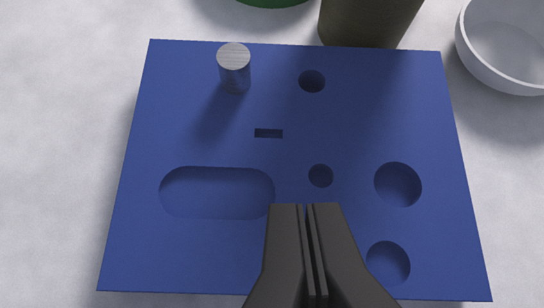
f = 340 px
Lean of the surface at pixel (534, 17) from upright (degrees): 32 degrees
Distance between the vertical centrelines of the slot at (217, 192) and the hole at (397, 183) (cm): 10.1 cm
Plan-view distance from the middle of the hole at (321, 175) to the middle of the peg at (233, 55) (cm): 8.0 cm
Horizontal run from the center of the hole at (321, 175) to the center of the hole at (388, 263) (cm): 5.7 cm
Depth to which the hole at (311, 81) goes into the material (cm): 2.1 cm
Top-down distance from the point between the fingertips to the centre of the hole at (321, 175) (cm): 4.9 cm
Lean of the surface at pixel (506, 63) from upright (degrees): 90 degrees
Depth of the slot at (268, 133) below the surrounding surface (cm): 0.6 cm
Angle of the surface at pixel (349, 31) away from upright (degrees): 2 degrees
